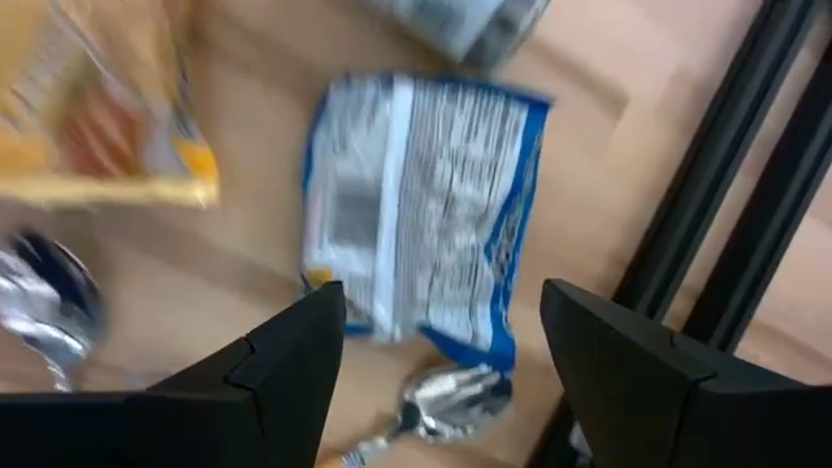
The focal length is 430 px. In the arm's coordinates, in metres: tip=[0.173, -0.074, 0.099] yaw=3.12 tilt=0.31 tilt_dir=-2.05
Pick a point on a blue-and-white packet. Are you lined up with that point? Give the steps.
Blue-and-white packet: pixel (416, 202)
Where the gripper would land: (410, 258)
Gap right in the image ≈ 0.002 m
Gap up in the image ≈ 0.026 m
Image right, in the arm's axes = (cos(yaw), sin(yaw)) = (cos(3.12), sin(3.12)) = (-1.000, 0.022)
Image up, in the arm's axes = (-sin(yaw), cos(yaw)) = (-0.022, -1.000)
Move = gap right · image right + gap up · image up = 0.002 · (-1.000, 0.022) + 0.026 · (-0.022, -1.000) = (-0.003, -0.026) m
New position = tip + move = (0.173, -0.074) + (-0.003, -0.026) = (0.170, -0.100) m
Distance to move = √((-0.003)² + (-0.026)²) = 0.026 m
Lined up (within 0.02 m)? 0.026 ≥ 0.02, so no
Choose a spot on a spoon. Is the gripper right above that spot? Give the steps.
Spoon: pixel (447, 398)
Where the gripper would land: (410, 258)
Gap right in the image ≈ 0.023 m
Gap up in the image ≈ -0.078 m
Image right, in the arm's axes = (cos(yaw), sin(yaw)) = (cos(3.12), sin(3.12)) = (-1.000, 0.022)
Image up, in the arm's axes = (-sin(yaw), cos(yaw)) = (-0.022, -1.000)
Move = gap right · image right + gap up · image up = 0.023 · (-1.000, 0.022) + (-0.078) · (-0.022, -1.000) = (-0.021, 0.079) m
New position = tip + move = (0.173, -0.074) + (-0.021, 0.079) = (0.152, 0.005) m
Distance to move = √((-0.021)² + 0.079²) = 0.082 m
Lined up (within 0.02 m)? 0.082 ≥ 0.02, so no
